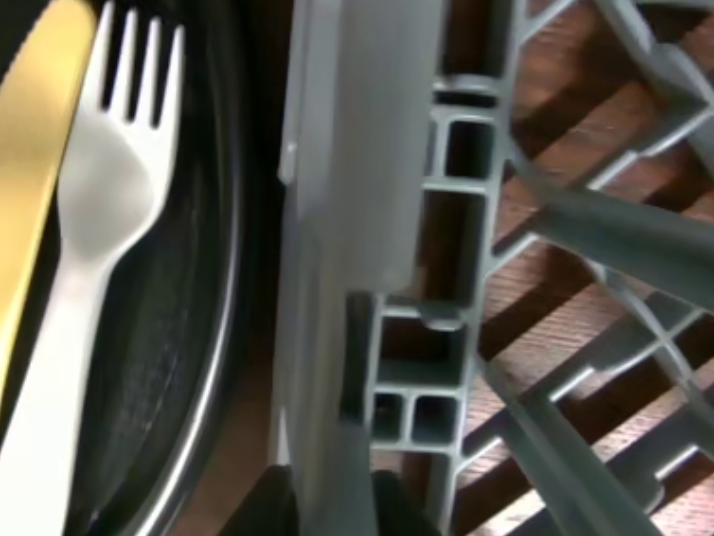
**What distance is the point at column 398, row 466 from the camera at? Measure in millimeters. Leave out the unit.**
162

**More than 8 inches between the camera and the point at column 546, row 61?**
No.

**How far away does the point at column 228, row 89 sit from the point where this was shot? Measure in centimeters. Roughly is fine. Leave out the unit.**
14

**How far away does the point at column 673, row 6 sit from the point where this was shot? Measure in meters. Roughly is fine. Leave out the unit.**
0.14

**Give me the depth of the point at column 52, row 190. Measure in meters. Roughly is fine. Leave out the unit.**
0.15

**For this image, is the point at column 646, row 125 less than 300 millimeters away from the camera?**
Yes.

